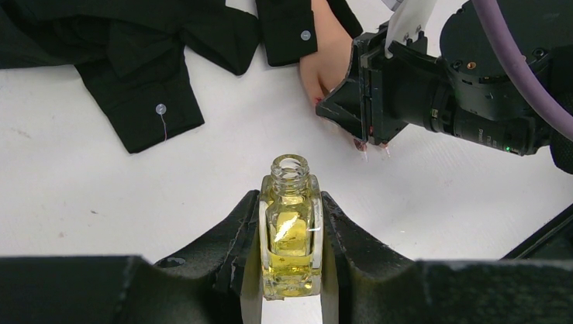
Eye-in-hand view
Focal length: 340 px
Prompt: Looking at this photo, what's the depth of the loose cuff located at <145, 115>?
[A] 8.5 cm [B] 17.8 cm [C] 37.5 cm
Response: [C]

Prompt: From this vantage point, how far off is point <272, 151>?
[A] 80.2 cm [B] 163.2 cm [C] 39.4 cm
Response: [C]

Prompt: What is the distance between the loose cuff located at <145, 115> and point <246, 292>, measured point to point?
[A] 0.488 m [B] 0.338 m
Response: [B]

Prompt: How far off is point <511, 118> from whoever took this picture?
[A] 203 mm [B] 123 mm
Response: [A]

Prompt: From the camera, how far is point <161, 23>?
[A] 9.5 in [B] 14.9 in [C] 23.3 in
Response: [B]

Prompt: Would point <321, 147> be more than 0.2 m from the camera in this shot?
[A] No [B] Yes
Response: [B]

